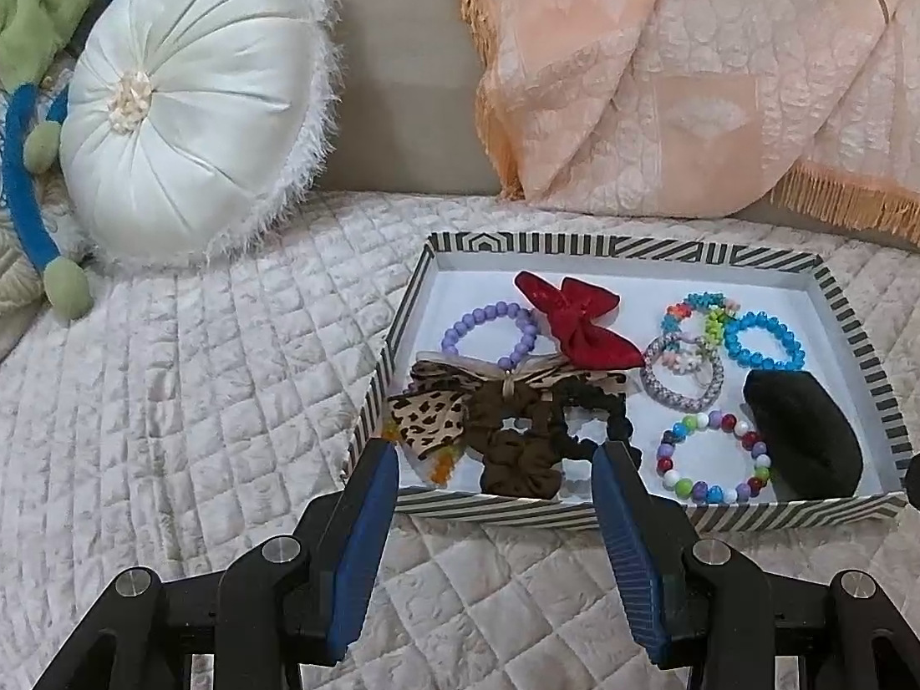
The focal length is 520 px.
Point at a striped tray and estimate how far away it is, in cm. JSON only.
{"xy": [464, 271], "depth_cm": 42.1}
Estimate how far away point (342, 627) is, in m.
0.068
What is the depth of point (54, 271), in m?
0.404
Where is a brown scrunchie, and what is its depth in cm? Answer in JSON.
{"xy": [520, 459], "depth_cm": 26.1}
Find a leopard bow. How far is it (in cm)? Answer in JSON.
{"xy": [426, 413], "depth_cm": 30.0}
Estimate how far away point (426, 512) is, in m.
0.260
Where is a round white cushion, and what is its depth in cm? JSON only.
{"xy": [199, 97], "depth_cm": 39.2}
